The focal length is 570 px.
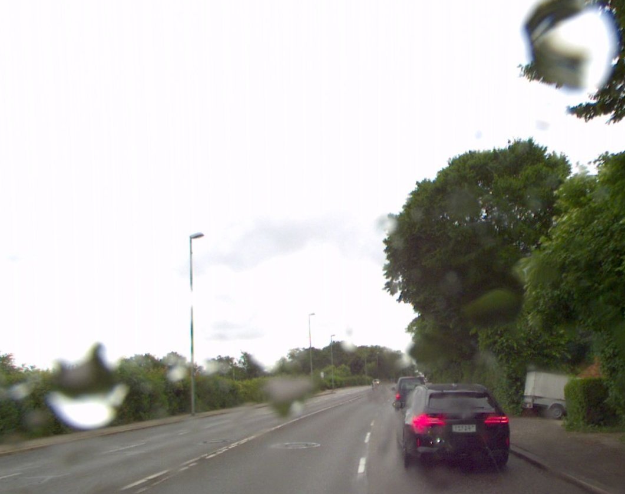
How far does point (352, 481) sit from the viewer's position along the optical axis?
329 inches

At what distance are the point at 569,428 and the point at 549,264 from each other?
185 inches

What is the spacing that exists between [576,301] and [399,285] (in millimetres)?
22205

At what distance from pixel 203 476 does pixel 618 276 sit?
8.14 m

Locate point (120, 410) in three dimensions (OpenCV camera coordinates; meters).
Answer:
(-8.79, 7.51, 26.87)

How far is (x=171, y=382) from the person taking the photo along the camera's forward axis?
1335 inches

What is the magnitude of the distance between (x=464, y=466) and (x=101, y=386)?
20747mm

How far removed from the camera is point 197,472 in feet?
31.9

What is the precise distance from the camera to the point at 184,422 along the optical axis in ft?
88.2

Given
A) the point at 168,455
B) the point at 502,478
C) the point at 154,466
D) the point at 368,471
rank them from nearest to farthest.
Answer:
the point at 502,478, the point at 368,471, the point at 154,466, the point at 168,455

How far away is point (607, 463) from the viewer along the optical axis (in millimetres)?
8207

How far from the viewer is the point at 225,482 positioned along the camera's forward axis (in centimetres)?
861

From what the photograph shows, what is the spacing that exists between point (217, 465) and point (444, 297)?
19937 mm

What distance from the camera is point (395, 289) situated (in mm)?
33001

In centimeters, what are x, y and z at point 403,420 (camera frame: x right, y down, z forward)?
(147, 271, 877)

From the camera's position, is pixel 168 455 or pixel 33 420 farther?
pixel 33 420

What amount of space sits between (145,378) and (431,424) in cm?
2347

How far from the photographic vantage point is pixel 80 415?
2343 cm

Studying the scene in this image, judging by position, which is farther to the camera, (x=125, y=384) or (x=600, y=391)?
(x=125, y=384)

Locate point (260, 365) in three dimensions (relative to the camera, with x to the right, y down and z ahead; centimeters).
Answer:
(-581, 1337, 6568)

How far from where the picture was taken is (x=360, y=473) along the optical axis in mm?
9001

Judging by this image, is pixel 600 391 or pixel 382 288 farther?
pixel 382 288

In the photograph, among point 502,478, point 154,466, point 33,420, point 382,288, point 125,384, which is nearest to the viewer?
point 502,478
